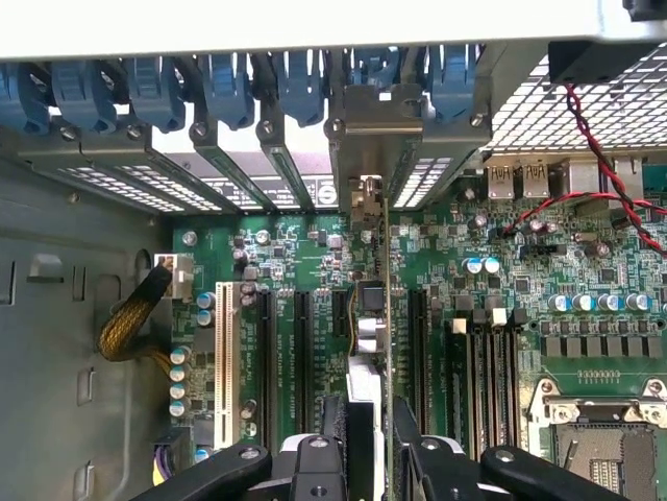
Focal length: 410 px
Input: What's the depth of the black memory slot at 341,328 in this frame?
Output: 22.2 cm
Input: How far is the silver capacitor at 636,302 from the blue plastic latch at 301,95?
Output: 20.6 cm
